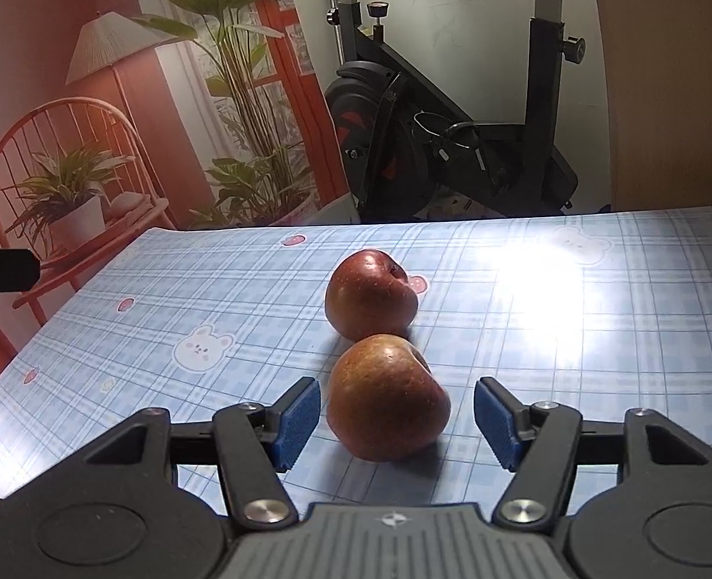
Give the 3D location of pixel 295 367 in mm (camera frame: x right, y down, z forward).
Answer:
(-44, 57, 314)

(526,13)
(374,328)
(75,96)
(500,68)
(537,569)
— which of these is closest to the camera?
(537,569)

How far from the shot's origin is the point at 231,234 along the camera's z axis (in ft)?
1.851

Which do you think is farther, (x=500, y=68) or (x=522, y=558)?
(x=500, y=68)

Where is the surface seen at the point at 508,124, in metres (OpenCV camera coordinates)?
(0.328, -0.361, 0.869)

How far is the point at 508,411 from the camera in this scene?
0.327ft

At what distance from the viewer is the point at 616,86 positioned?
362mm

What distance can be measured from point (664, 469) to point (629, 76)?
442 millimetres

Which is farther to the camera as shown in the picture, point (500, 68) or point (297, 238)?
point (500, 68)

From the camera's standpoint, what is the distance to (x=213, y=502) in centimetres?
22.7

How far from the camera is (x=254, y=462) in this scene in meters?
0.073

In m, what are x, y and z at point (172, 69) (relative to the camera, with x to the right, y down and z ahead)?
(-0.444, -0.511, 0.879)

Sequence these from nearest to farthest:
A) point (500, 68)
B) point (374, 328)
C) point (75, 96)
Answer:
point (374, 328) → point (75, 96) → point (500, 68)

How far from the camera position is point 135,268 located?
57.2 centimetres

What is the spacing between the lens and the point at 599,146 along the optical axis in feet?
3.258

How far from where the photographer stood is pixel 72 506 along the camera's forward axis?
5.2 centimetres

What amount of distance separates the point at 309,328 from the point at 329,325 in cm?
1.7

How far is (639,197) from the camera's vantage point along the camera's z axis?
414mm

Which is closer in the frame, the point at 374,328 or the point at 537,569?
the point at 537,569

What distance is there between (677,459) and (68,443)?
420 mm

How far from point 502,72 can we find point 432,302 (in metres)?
1.054

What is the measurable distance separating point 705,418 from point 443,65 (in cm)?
130.7

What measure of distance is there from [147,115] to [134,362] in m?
0.743
